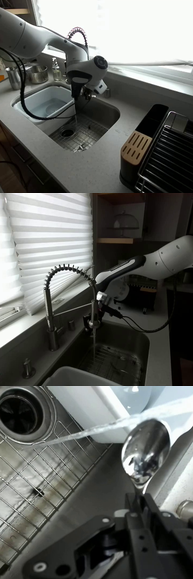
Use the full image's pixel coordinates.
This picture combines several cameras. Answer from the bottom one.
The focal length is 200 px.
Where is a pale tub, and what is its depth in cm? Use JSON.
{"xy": [86, 407], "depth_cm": 33.0}
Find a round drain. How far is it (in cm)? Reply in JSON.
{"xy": [19, 413], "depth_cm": 40.2}
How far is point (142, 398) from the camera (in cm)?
43.8
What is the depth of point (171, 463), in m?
0.332
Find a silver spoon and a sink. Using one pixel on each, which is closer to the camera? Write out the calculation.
Silver spoon: at (147, 450), depth ≈ 16.3 cm
Sink: at (94, 494), depth ≈ 41.5 cm
Compare the depths: 16.3 < 41.5
Answer: silver spoon
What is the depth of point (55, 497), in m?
0.424
